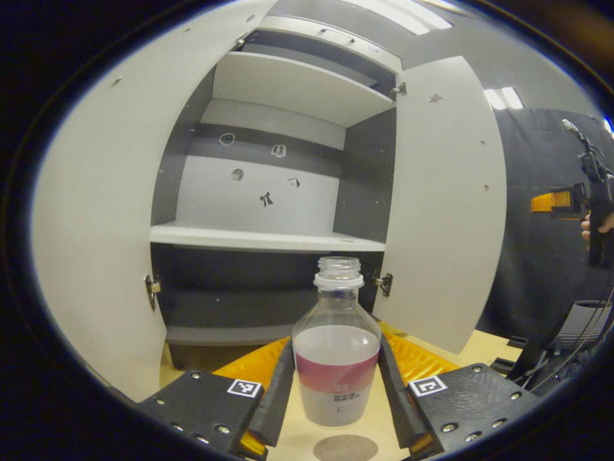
Looking at this photo, what's the depth of pixel x=173, y=294?
(a) 405 millimetres (b) 272 millimetres (c) 182 millimetres (d) 605 millimetres
a
Between pixel x=372, y=256 and pixel x=270, y=254, what's closest to the camera?
(a) pixel x=270, y=254 (b) pixel x=372, y=256
b
Pixel x=167, y=228 and pixel x=410, y=210: which of them is farther from the lens?
(a) pixel x=410, y=210 (b) pixel x=167, y=228
a
What depth would a depth sensor at the camera report for pixel x=350, y=284?
(a) 121 millimetres (b) 222 millimetres
a
